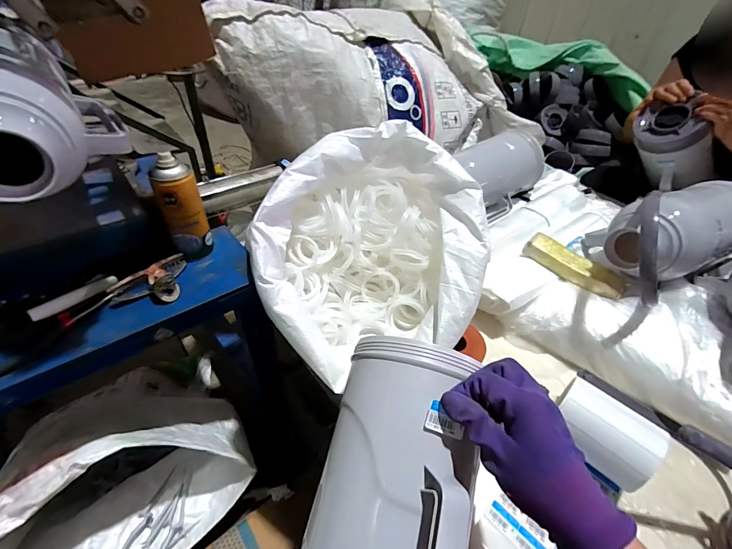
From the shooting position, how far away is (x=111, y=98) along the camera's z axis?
192.4 cm

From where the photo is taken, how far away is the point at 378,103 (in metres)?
0.759

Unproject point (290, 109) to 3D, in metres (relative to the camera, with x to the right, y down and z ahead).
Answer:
(-0.153, -0.335, 0.719)

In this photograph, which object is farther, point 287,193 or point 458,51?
point 458,51

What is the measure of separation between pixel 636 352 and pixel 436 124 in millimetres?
600

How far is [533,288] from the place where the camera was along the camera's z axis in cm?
62.1

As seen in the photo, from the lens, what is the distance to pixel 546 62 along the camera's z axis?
164.2cm

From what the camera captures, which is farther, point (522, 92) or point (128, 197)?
point (522, 92)

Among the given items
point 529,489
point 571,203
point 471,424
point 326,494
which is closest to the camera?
point 529,489

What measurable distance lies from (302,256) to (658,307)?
566 millimetres

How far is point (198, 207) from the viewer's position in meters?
0.586

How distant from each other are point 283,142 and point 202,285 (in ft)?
1.219

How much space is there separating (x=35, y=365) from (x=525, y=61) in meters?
2.001

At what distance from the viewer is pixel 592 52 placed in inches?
63.08

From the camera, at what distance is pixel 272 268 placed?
1.601 ft

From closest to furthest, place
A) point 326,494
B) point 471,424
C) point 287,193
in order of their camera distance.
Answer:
point 471,424 → point 326,494 → point 287,193

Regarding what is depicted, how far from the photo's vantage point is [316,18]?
70.6 centimetres

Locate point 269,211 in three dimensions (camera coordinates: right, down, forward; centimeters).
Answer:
(-13.1, -8.6, 48.4)

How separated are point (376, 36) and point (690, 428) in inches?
33.54

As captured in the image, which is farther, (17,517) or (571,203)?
(571,203)

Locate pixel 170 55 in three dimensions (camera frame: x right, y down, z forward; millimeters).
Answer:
(-329, -370, 598)

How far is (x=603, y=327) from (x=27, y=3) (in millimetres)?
806

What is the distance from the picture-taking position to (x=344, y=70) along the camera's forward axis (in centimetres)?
71.6
